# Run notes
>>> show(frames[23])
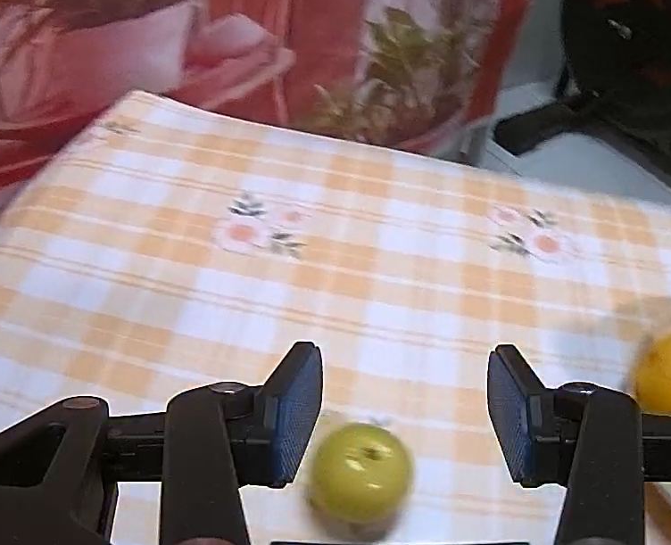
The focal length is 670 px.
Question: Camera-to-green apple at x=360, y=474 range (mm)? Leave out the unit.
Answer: 281

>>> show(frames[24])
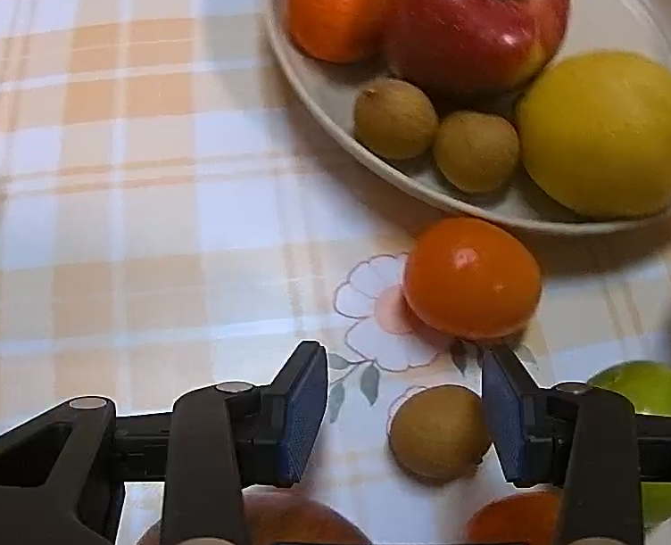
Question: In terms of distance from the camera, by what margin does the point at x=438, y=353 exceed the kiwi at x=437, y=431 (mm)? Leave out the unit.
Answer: 32

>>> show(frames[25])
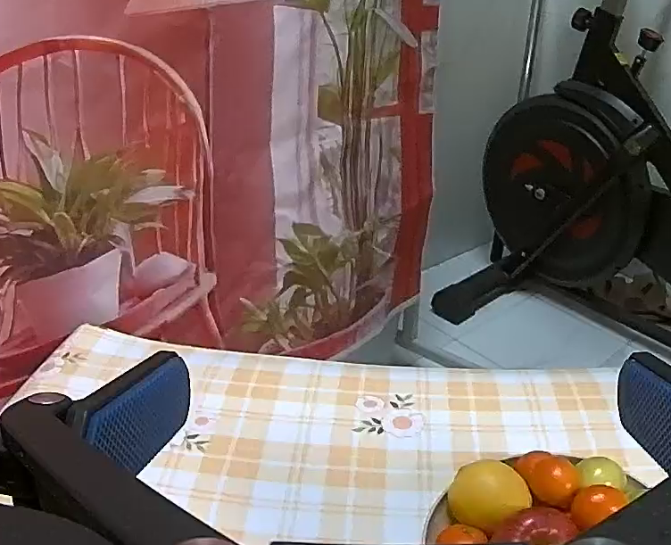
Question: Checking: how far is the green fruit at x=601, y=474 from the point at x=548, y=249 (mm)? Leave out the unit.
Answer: 1199

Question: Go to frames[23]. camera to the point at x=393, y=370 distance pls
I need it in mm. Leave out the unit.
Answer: 372

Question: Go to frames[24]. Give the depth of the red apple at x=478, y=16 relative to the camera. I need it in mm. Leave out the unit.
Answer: 191

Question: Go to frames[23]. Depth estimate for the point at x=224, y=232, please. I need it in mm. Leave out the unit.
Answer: 442

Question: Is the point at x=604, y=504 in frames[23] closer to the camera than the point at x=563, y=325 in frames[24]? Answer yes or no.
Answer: yes

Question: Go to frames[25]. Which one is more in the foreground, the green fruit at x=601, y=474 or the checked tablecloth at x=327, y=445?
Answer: green fruit

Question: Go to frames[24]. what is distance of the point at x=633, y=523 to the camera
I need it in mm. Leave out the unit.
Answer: 68

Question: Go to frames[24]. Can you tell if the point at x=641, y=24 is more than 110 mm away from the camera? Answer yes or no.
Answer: yes

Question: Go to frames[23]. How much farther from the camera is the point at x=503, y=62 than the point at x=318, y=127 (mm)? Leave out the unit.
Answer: 237

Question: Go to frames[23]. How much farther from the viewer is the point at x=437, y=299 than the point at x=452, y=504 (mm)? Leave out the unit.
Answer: 101

